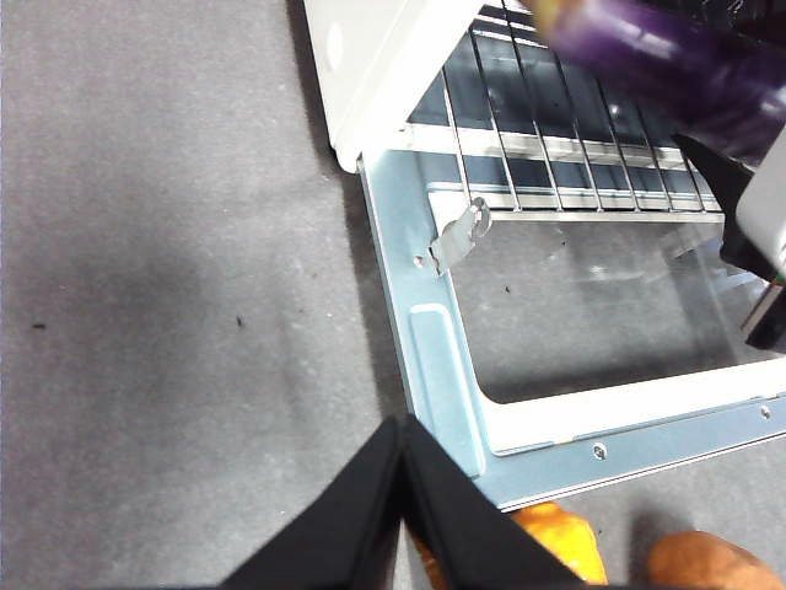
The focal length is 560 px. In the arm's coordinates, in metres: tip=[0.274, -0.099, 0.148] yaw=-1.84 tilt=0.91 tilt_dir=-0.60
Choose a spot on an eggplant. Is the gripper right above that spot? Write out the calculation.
Eggplant: pixel (688, 63)
Spot straight below the gripper: (286, 506)
Gap right in the picture: about 0.128 m
Gap up in the picture: about 0.167 m
Picture right, in the arm's axes = (cos(yaw), sin(yaw)) = (cos(-1.84), sin(-1.84)) = (-0.266, -0.964)
Picture up, in the arm's axes = (-sin(yaw), cos(yaw)) = (0.964, -0.266)
Move = gap right * picture right + gap up * picture up = 0.128 * (-0.266, -0.964) + 0.167 * (0.964, -0.266) = (0.127, -0.168) m
Goal = tip + move = (0.274, -0.099) + (0.127, -0.168) = (0.401, -0.267) m
Distance to move = sqrt(0.127^2 + (-0.168)^2) = 0.211 m
Lined up (within 0.02 m)? 0.211 >= 0.02, so no
